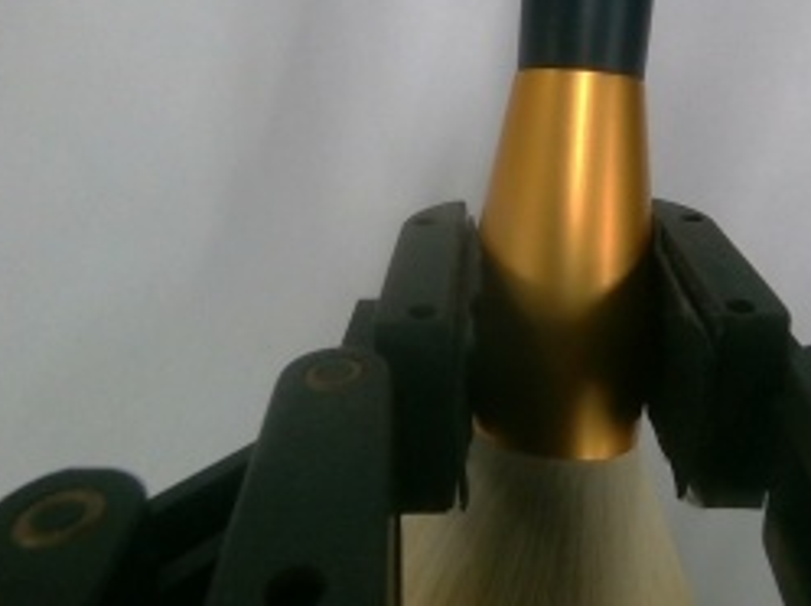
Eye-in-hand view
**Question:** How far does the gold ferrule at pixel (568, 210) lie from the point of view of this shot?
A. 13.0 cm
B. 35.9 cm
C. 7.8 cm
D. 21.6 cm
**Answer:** C

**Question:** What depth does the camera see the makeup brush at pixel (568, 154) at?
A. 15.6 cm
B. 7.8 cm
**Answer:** B

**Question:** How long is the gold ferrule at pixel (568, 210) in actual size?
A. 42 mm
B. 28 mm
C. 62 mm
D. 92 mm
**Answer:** A

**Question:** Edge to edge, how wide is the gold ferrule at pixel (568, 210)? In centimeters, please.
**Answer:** 1.9 cm

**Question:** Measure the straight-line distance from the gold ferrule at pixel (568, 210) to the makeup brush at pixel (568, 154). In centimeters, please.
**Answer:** 0.6 cm

